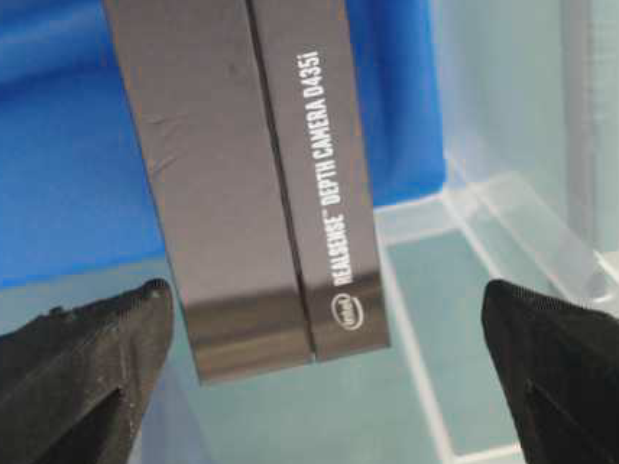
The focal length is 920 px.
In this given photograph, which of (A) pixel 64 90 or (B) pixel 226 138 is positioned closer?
(B) pixel 226 138

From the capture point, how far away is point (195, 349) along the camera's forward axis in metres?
0.235

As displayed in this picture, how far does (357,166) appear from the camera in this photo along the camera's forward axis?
0.220 m

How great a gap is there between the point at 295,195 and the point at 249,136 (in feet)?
0.061

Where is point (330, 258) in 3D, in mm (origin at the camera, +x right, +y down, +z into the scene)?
(5, 7, 230)

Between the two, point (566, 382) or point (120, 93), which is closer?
point (566, 382)

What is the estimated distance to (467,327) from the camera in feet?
0.904

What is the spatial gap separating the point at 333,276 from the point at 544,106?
75 millimetres

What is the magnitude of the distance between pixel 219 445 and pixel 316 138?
0.310ft

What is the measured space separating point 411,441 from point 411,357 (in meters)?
0.037

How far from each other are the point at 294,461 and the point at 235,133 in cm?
8.7

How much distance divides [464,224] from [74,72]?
136 millimetres

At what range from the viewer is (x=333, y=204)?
224 mm

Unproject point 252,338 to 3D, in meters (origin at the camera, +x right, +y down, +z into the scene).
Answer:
(-0.015, 0.028, 0.237)

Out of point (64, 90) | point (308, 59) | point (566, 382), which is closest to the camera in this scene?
point (566, 382)

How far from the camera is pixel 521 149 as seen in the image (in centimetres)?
27.3

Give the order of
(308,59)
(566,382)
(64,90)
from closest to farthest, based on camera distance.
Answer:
(566,382)
(308,59)
(64,90)

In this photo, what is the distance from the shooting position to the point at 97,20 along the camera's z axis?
0.285 m

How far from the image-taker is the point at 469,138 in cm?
30.2

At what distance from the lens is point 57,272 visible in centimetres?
31.9

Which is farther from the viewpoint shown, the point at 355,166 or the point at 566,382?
the point at 355,166

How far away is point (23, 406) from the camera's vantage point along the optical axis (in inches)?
4.10

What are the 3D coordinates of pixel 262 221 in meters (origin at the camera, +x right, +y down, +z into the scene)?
(-0.011, -0.002, 0.224)
